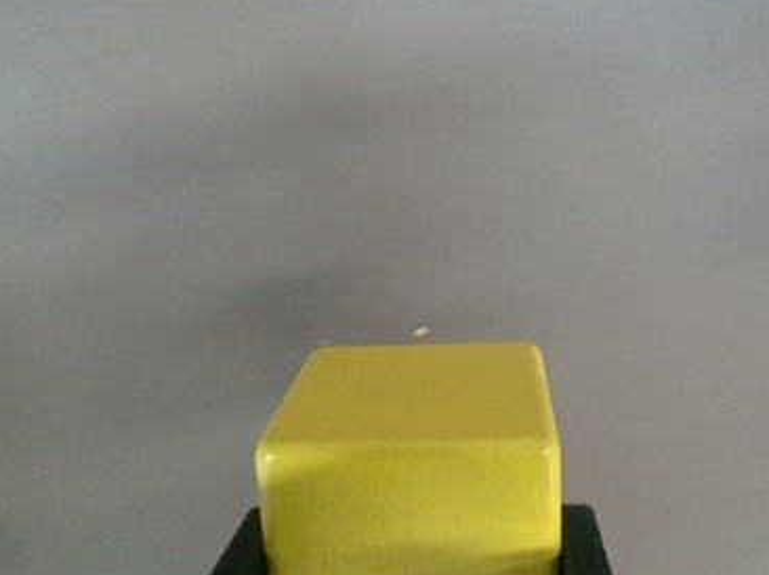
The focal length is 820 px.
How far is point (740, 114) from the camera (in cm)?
34.1
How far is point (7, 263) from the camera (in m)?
0.367
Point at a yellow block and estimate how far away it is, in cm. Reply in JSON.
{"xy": [410, 460], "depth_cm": 13.3}
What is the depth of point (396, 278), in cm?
36.6
